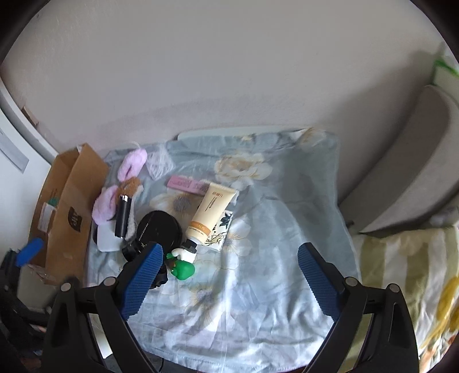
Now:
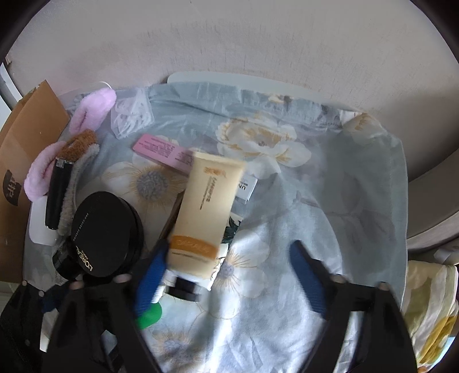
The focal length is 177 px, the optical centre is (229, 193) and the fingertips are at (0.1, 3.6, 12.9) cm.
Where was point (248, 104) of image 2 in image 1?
[230, 145]
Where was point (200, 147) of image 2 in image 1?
[206, 178]
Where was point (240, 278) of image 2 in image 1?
[237, 245]
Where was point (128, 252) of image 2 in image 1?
[174, 241]
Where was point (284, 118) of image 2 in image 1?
[254, 149]
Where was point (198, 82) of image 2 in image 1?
[197, 137]
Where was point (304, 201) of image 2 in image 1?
[268, 197]
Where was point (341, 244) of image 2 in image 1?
[298, 219]
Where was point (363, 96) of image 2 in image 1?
[305, 117]
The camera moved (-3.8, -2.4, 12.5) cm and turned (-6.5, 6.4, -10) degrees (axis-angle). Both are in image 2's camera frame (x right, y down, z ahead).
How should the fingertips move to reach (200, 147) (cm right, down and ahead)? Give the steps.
Same point in image 1: (206, 178)
Lens distortion: too large to triangulate
Depth by eye ≈ 17.1 cm
Right of the camera ≈ -3.0 cm
Down from the camera ≈ -4.6 cm
From the fingertips = (right, down, depth) - fingertips = (-3.0, -4.6, 17.1) - (0.1, 3.6, 12.9) = (-3.1, -8.2, 4.2) cm
If I closed now, would that point be between the fingertips? no
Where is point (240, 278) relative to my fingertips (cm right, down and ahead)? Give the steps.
Same point in image 1: (237, 245)
Lens distortion: too large to triangulate
Depth by eye ≈ 13.0 cm
Right of the camera ≈ 0.9 cm
Down from the camera ≈ 6.8 cm
From the fingertips = (right, down, depth) - fingertips = (0.9, 6.8, 13.0) - (0.1, 3.6, 12.9) = (0.8, 3.2, 0.1) cm
If I closed now, would that point be between the fingertips? no
